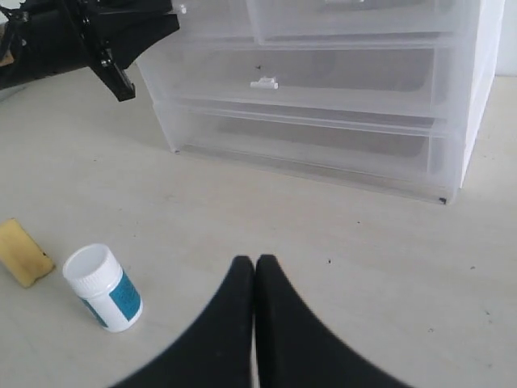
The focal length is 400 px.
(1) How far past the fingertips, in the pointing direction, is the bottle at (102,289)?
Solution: about 14.8 cm
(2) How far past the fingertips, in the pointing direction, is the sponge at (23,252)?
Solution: about 24.4 cm
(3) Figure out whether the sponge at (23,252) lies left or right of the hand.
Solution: left
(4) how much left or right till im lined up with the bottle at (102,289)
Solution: left by 11.1 cm
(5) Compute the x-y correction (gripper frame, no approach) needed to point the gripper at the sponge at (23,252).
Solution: left by 22.6 cm, then down by 13.4 cm
